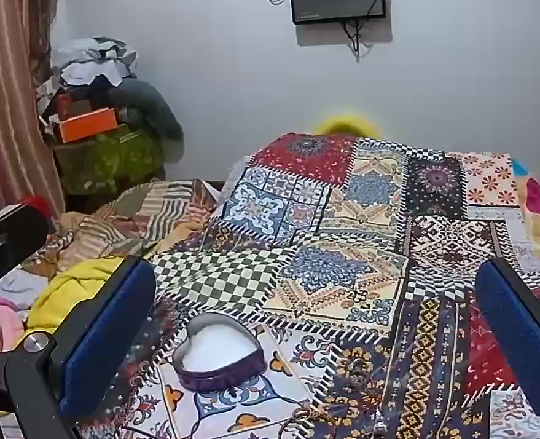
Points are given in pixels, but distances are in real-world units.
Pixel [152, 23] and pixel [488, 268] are 2.05 metres apart.
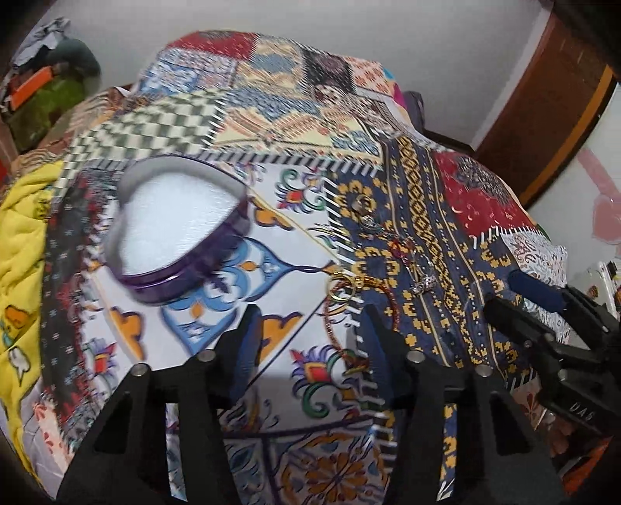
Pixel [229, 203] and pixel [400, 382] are 0.13 metres apart.
